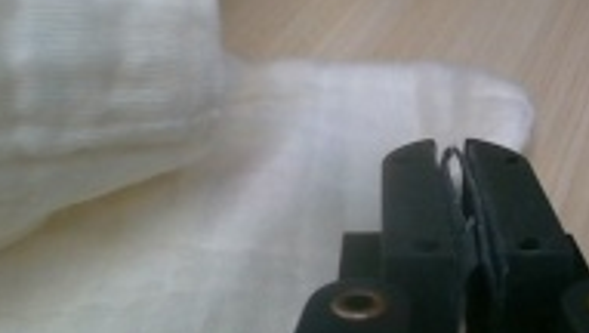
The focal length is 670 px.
The estimated depth of the spot at x=383, y=53 from the camera is 0.153m.
The estimated depth of the spot at x=550, y=232 from the camera is 0.075m.
The estimated depth of the spot at x=467, y=300 from the camera is 0.082m.
The estimated depth of the spot at x=285, y=285 from the camera is 0.124m.
The estimated depth of the spot at x=285, y=131 from the camera is 0.141m.
The estimated depth of the spot at x=38, y=266 from the camera is 0.125m.
